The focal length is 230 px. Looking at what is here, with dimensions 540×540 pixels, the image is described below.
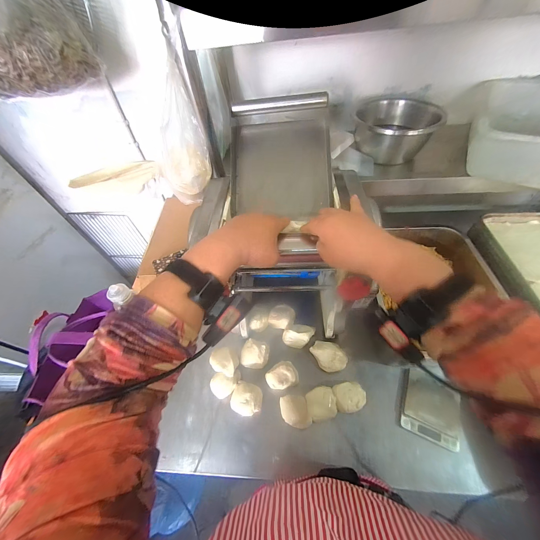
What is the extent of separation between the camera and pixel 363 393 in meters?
0.492

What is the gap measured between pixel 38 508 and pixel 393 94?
0.904 metres

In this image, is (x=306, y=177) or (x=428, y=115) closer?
(x=306, y=177)

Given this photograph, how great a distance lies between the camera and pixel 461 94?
0.597 m

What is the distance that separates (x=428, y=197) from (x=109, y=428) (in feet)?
3.470

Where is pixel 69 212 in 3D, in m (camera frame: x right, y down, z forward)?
(-0.878, -0.253, 0.996)

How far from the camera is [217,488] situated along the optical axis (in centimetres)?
60.3

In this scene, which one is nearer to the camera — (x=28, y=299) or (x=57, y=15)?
(x=57, y=15)

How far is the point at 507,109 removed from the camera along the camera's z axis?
57.0cm

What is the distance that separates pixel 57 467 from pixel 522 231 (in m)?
0.915

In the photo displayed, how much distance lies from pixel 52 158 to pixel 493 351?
122.6cm

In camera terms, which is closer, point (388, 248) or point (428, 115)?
point (388, 248)

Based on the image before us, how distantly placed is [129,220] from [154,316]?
938 millimetres

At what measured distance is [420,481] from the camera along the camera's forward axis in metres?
0.432

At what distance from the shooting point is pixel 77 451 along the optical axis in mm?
163

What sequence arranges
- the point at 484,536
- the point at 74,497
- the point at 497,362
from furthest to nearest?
the point at 484,536, the point at 497,362, the point at 74,497

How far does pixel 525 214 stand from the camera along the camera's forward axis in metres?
0.578

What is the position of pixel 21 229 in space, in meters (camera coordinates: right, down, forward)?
(-0.897, -0.147, 0.820)

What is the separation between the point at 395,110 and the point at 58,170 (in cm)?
111.5

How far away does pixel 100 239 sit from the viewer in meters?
1.121

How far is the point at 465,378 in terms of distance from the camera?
21.0 centimetres

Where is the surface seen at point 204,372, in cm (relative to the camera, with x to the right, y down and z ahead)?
(-16.5, 25.6, 57.0)

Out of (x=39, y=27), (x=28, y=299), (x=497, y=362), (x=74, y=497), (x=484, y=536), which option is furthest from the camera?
(x=28, y=299)
